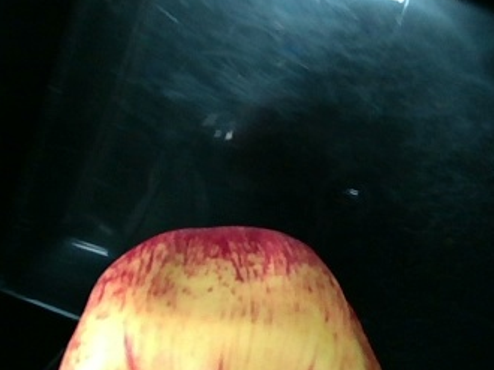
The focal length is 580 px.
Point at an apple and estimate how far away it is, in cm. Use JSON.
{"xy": [217, 361], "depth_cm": 10.2}
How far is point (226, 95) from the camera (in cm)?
26.8
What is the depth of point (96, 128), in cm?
27.4
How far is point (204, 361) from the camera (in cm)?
10.2
